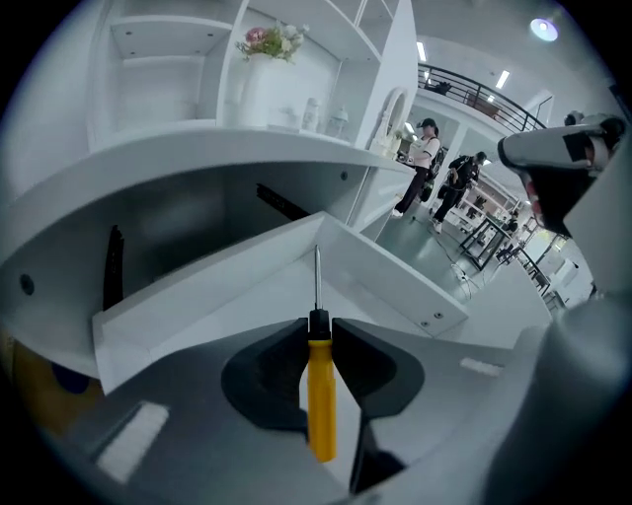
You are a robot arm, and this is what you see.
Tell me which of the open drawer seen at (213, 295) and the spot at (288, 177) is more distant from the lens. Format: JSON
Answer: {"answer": "spot at (288, 177)"}
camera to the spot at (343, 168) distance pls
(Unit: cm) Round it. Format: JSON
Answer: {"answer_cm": 22}
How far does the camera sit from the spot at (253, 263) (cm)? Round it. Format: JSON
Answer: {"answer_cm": 18}
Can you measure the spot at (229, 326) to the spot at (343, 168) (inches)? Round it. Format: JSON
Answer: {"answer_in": 11}
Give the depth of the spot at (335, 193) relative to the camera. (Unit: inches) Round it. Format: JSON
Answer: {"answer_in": 10}
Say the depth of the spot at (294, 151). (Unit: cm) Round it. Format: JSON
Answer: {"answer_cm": 7}
